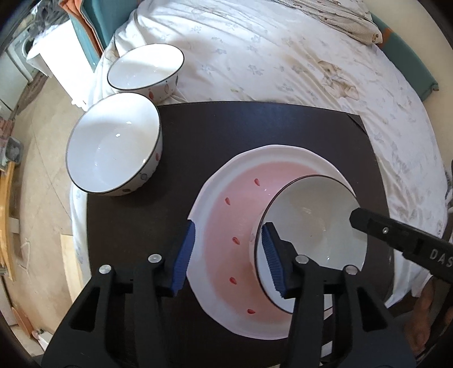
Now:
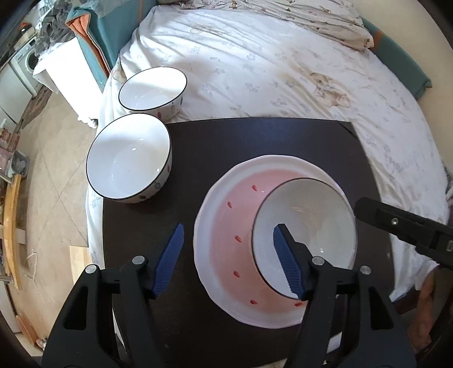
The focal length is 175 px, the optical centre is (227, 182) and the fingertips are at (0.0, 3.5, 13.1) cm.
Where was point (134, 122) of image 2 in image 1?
[122, 103]
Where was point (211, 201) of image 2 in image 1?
[207, 195]
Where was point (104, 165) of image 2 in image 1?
[87, 152]
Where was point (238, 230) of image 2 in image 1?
[237, 231]
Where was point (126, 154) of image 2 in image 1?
[111, 140]
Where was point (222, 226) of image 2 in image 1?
[218, 225]
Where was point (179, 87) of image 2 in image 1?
[175, 65]
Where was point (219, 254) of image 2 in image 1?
[213, 257]
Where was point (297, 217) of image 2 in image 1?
[307, 221]
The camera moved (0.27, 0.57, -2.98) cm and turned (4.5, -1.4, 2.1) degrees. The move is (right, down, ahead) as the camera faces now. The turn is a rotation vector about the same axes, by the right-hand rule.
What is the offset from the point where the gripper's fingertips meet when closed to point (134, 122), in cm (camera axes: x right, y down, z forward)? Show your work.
Match in image 1: (122, 103)
Lens distortion: too large to triangulate
Estimated depth ≈ 19.3 cm
Right of the camera ≈ -12.0 cm
Down from the camera ≈ -7.6 cm
Offset = (right, down, depth) - fingertips = (-12.0, -7.6, 19.3) - (0.0, 3.5, 13.1) = (-12.0, -11.1, 6.2) cm
If I closed now, would that point be between the fingertips? no
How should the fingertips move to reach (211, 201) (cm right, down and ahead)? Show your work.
Match in image 1: (207, 195)
Lens distortion: small
With the camera's turn undone = (207, 195) rotated by (-4.5, 1.4, -2.1) degrees = (212, 210)
Parallax in y = 210 - 201 = 9 px, too small to triangulate
Estimated depth ≈ 17.9 cm
Right of the camera = (x - centre x) * depth / focal length = (211 - 227) * 17.9 / 175 = -1.6 cm
Down from the camera = (y - centre y) * depth / focal length = (201 - 182) * 17.9 / 175 = 1.9 cm
Offset = (right, down, depth) - fingertips = (-1.6, 1.9, 17.9) - (0.0, 3.5, 13.1) = (-1.6, -1.6, 4.8) cm
If I closed now, would that point be between the fingertips? no
